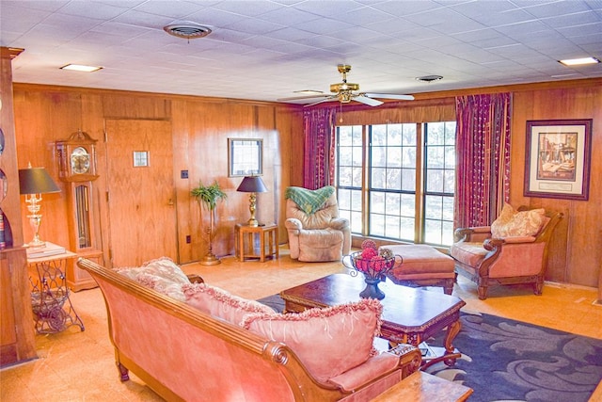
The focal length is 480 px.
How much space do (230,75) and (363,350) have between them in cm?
357

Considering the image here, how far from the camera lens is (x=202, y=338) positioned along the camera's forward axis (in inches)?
91.0

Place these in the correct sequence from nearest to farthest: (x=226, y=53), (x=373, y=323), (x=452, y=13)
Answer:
(x=373, y=323)
(x=452, y=13)
(x=226, y=53)

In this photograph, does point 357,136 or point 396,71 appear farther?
point 357,136

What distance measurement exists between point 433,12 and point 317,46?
3.55 ft

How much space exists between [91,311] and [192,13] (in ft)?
11.5

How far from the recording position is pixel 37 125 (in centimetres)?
545

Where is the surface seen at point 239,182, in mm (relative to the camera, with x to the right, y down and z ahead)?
(-977, -298, 7605)

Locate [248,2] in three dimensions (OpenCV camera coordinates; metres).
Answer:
(-0.27, -1.04, 2.52)

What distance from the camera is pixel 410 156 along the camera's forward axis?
727cm

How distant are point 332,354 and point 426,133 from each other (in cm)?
545

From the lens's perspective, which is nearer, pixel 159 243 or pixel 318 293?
pixel 318 293

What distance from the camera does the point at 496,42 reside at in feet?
11.6

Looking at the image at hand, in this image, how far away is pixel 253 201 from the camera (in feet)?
23.7

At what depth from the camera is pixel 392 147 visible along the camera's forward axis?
7.46 meters

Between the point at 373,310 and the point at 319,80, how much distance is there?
3701mm

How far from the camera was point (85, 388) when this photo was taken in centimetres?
340

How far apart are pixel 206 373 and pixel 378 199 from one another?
5.67m

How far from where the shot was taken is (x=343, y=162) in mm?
8148

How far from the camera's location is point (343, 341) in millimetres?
2172

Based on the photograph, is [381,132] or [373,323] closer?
[373,323]

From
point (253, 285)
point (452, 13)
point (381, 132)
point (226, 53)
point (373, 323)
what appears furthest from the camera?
point (381, 132)

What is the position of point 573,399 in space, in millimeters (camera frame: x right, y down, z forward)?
(1807, 1317, 3182)
